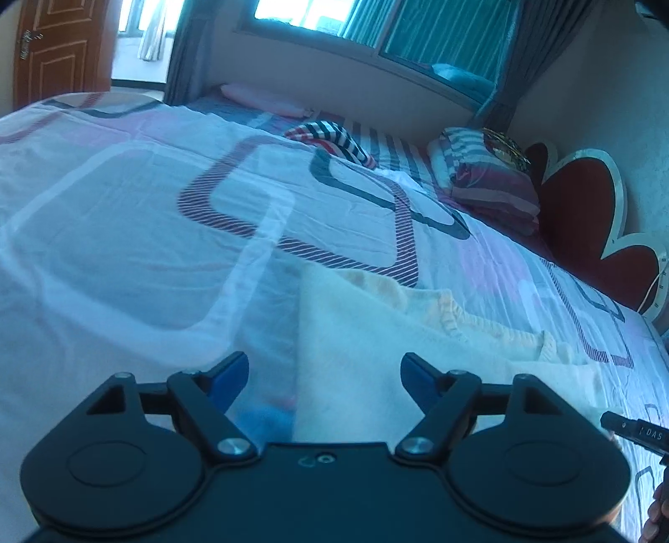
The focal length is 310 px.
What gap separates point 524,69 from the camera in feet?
4.21

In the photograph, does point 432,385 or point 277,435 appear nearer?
point 432,385

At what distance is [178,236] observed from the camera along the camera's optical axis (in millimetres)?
243

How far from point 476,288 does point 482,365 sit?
135 millimetres

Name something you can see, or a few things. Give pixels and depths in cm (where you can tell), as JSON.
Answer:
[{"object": "wooden door", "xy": [54, 45]}, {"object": "patterned bedsheet", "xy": [125, 250], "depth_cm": 21.0}, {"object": "cream knitted garment", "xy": [376, 342], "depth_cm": 21.9}]

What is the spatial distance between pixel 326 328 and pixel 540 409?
0.15 metres

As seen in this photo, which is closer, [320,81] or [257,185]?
[257,185]

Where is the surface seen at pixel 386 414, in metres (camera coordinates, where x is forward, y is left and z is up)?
(0.177, -0.036, -0.080)

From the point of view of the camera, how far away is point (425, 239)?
38.1cm

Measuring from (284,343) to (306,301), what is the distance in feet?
0.11

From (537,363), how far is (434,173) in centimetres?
140.8

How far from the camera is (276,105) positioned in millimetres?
1440

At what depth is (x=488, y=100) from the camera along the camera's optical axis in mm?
1515

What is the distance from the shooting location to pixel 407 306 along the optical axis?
0.893 feet

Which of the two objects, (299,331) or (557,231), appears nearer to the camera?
(299,331)

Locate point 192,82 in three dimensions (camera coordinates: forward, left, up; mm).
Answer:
(1505, 835, 1246)

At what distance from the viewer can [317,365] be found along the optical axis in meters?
0.18

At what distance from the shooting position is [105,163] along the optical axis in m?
0.27
